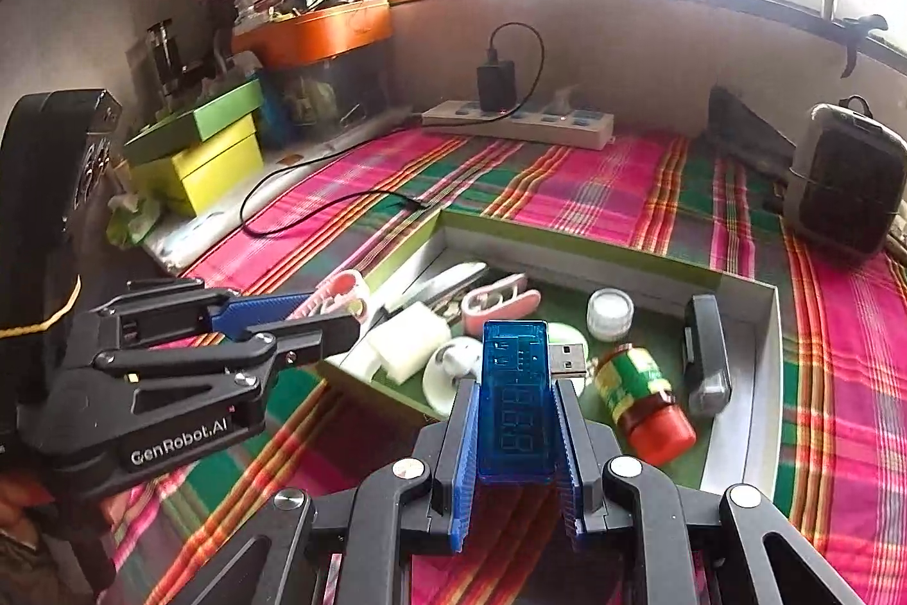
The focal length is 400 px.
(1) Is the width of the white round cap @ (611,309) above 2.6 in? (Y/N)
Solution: N
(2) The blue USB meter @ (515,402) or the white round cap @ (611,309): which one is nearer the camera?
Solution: the blue USB meter
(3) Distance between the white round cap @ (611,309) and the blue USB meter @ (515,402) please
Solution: 4.8 in
